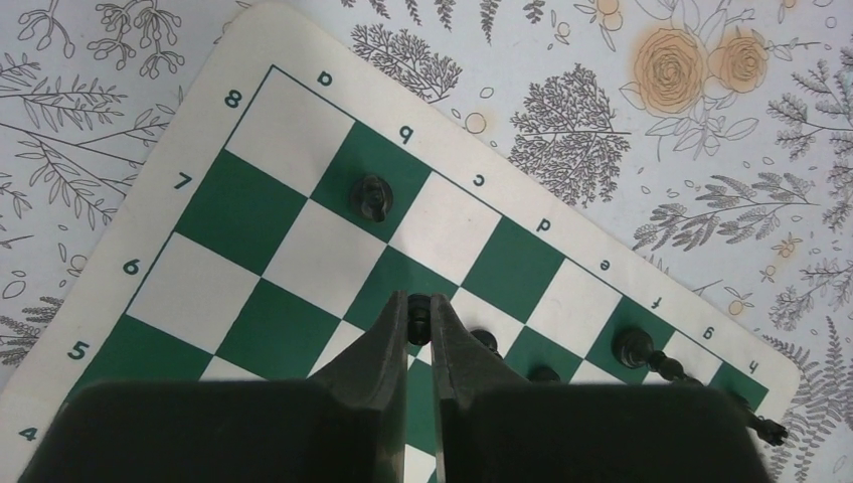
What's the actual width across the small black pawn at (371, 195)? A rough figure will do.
17 millimetres.
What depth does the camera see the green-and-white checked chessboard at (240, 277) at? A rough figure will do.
171 millimetres.
